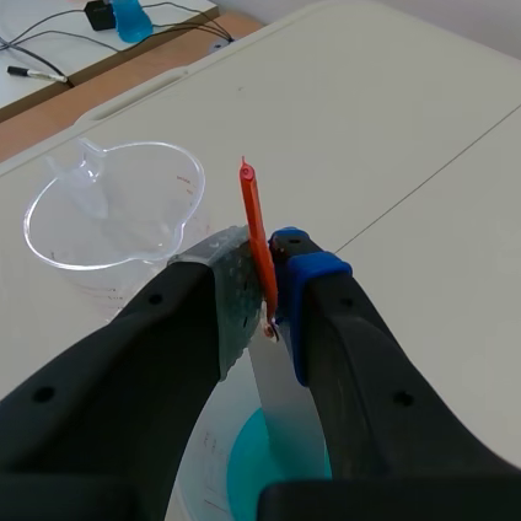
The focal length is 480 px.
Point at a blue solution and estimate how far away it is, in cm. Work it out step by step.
Pixel: (134, 23)
Edges: (116, 24), (142, 10)
Span in pixels = sqrt((142 - 116)^2 + (24 - 10)^2) = 30 px
Actual span: about 5.7 cm
Distance from the camera = focal length * actual span / span in pixels = 480 * 5.7 / 30 = 91.2 cm
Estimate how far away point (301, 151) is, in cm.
39.2
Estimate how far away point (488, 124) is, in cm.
39.3
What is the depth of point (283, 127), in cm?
41.4
